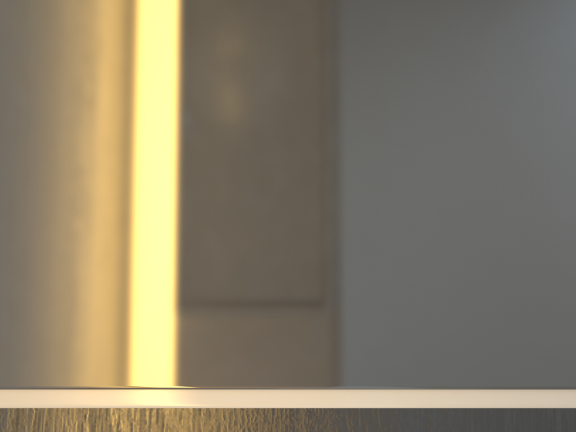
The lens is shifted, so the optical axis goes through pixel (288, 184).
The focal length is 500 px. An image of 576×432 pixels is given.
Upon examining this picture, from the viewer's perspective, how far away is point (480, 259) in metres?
0.24

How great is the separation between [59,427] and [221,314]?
96 millimetres

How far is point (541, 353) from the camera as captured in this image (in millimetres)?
241

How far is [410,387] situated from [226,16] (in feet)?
0.67

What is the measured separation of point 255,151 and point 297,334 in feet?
0.30

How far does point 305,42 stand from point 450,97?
0.26 ft

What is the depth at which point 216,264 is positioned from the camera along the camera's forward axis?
243 millimetres

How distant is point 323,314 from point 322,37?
5.4 inches

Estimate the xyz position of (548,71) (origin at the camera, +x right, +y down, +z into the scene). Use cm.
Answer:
(13, -6, 25)

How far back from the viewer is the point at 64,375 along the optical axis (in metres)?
0.24

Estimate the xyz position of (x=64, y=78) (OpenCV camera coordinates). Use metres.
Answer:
(-0.11, -0.05, 0.25)

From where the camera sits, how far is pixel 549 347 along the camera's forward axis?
0.24 meters

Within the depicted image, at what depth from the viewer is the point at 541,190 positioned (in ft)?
0.81

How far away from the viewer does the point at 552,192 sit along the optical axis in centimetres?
25

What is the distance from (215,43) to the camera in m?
0.25

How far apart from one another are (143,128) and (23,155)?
60 millimetres

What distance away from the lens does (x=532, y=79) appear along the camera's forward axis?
0.25 meters

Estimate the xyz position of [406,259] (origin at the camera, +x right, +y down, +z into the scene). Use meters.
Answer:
(0.06, 0.04, 0.24)
